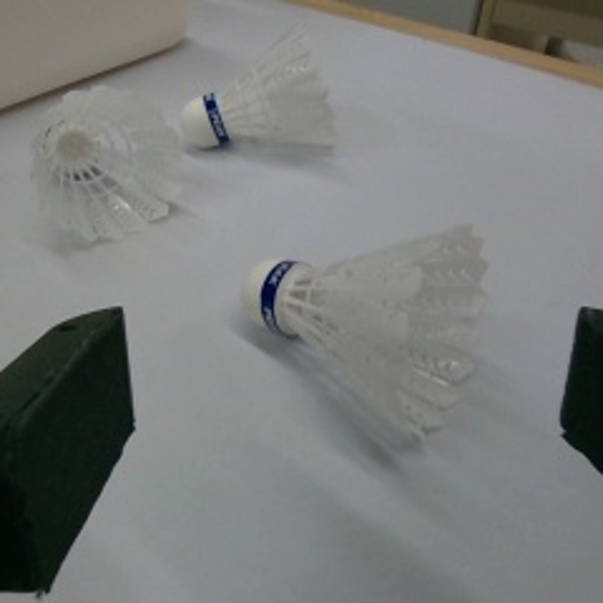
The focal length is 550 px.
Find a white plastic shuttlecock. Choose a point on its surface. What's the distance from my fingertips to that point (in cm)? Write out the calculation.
Where the fingertips would meet: pixel (341, 332), depth: about 11.2 cm
White plastic shuttlecock: pixel (134, 154), depth: about 25.3 cm
Forward = object depth - fingertip depth = 25.3 - 11.2 = 14.1 cm
Right of the fingertips: about -8.5 cm
Down from the fingertips: about -7.4 cm
Straight-line distance = sqrt(forward^2 + right^2 + down^2) = sqrt(14.1^2 + (-8.5)^2 + (-7.4)^2) = 18.1 cm
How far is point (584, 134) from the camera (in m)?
0.314
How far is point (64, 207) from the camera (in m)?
0.245
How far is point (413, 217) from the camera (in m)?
0.253
